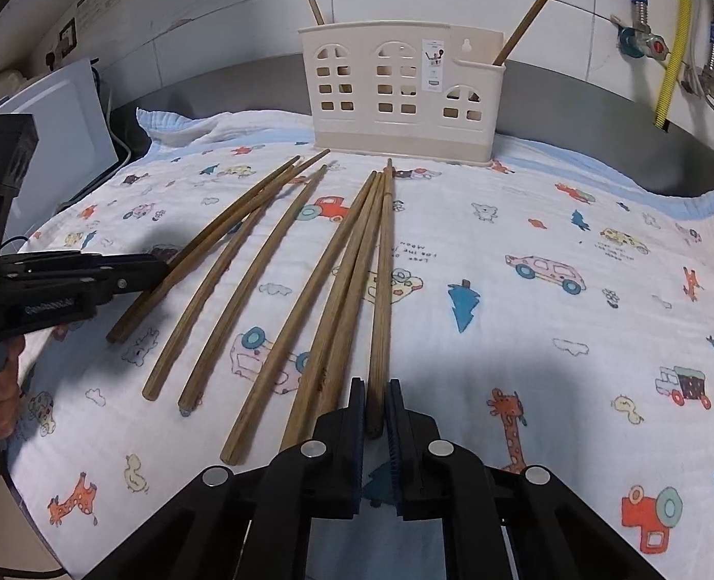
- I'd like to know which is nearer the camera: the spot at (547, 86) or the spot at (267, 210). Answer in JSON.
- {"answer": "spot at (267, 210)"}
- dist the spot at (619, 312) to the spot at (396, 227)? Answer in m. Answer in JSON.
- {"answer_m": 0.159}
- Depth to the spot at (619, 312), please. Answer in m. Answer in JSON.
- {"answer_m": 0.146}
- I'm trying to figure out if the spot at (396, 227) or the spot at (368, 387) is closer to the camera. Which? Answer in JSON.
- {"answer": "spot at (368, 387)"}
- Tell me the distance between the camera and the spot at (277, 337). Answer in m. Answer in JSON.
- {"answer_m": 0.151}
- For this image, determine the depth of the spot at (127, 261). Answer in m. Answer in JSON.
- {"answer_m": 0.158}
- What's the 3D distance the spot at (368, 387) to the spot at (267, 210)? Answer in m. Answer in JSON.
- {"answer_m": 0.169}
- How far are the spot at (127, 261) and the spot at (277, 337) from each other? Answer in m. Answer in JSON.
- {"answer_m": 0.112}
